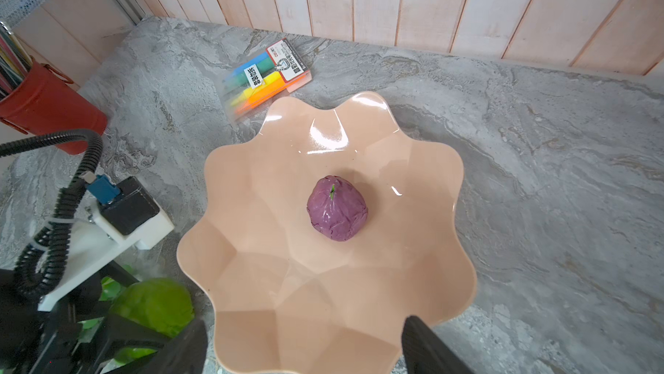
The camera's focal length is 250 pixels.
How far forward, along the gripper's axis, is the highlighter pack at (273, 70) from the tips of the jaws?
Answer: 34.6 cm or so.
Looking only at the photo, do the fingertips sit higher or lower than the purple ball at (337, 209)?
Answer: The fingertips are lower in the photo.
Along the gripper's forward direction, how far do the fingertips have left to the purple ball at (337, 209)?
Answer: 12.7 cm ahead.
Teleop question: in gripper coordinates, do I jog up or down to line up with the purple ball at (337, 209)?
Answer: It's down in the gripper's frame.
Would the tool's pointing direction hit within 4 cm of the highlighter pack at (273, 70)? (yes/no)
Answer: no
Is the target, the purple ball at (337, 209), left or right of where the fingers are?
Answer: Should be right.
